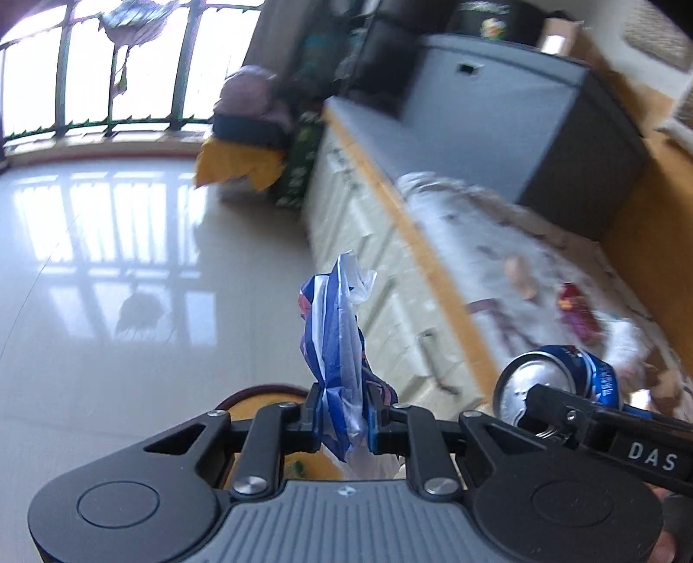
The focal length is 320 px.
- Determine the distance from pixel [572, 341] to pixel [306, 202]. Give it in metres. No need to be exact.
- 1.16 metres
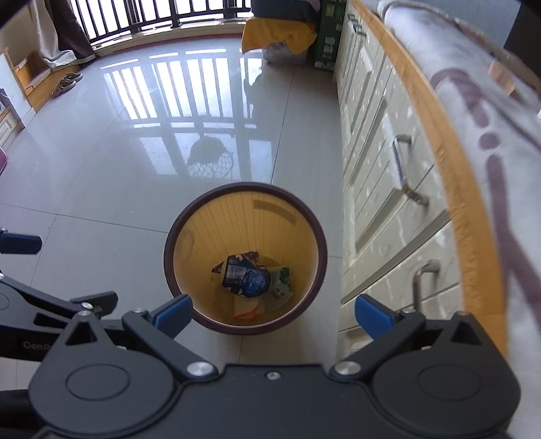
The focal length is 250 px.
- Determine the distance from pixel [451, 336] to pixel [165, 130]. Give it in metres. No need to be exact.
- 1.07 metres
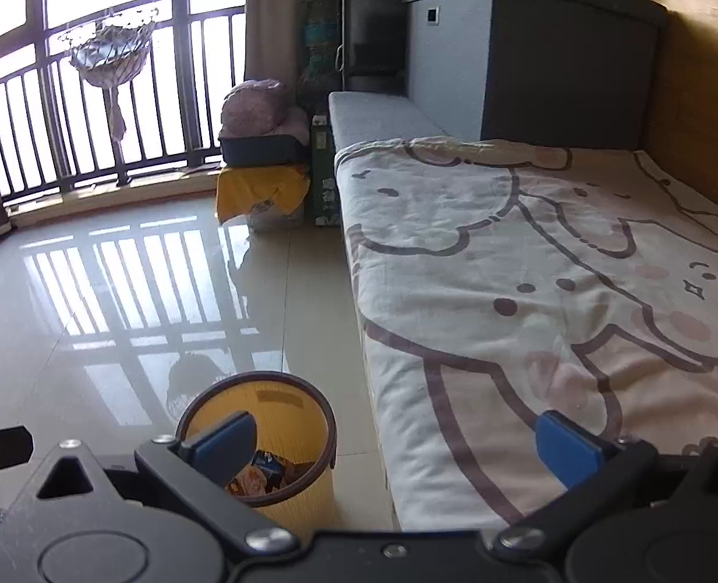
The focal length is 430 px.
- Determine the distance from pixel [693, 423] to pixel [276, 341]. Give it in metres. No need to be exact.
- 1.06 metres
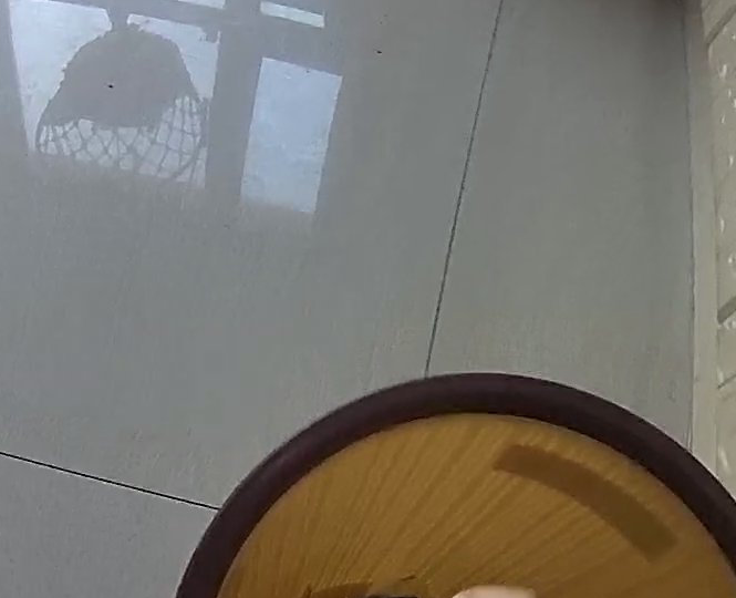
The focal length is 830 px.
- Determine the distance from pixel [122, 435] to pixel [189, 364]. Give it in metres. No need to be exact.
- 0.07 metres
